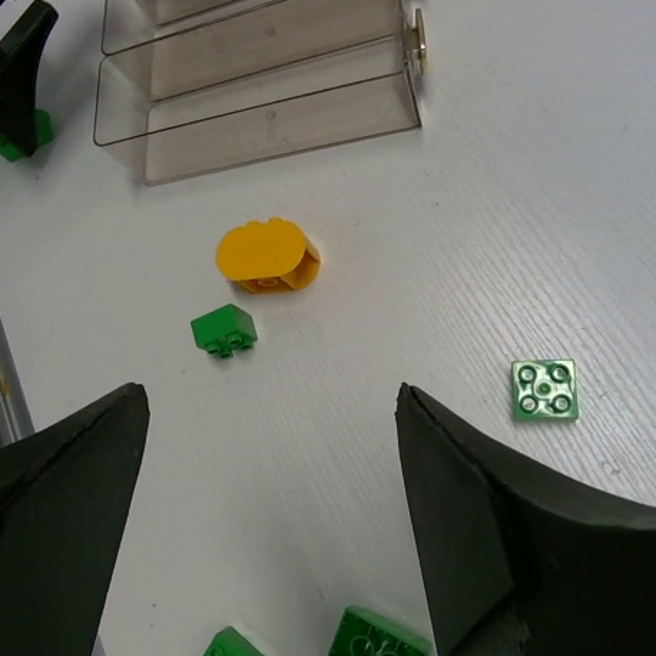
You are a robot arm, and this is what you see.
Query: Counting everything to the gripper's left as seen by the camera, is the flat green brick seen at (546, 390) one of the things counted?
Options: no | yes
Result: no
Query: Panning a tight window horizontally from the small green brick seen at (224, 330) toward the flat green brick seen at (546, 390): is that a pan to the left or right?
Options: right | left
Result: right
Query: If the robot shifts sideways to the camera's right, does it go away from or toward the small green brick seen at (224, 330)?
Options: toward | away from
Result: away from
